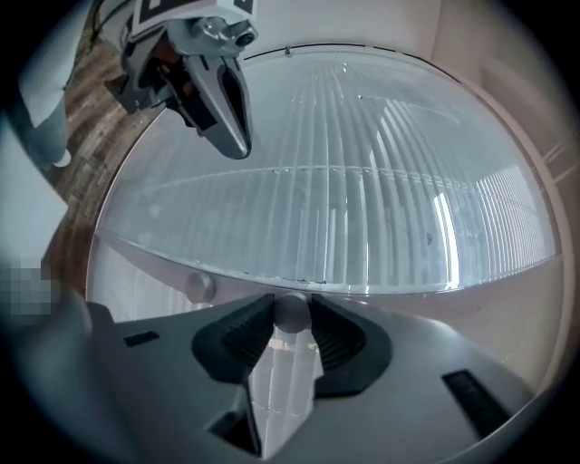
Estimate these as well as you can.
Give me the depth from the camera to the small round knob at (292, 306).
4.2 in

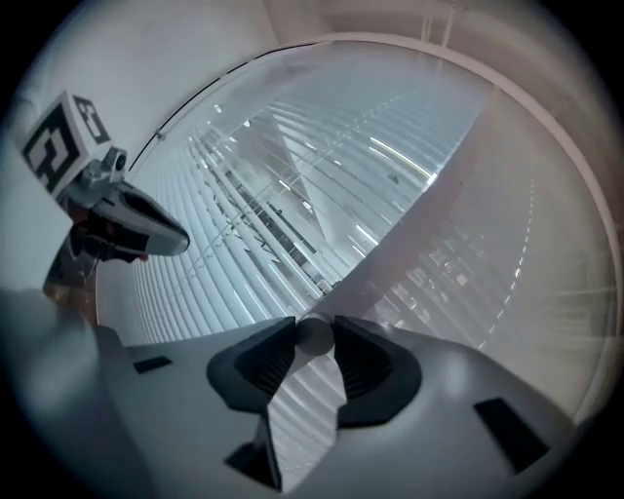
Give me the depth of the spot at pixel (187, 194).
9.4 in

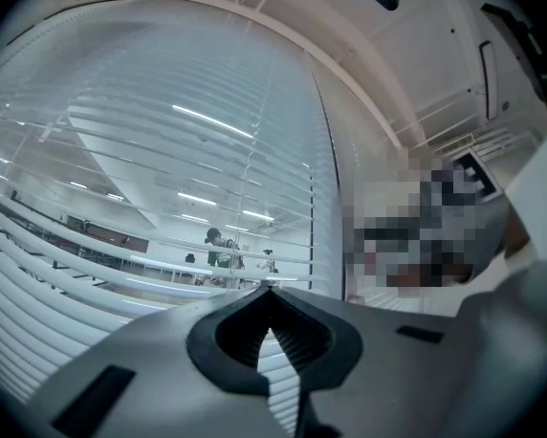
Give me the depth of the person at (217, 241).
5.4 in

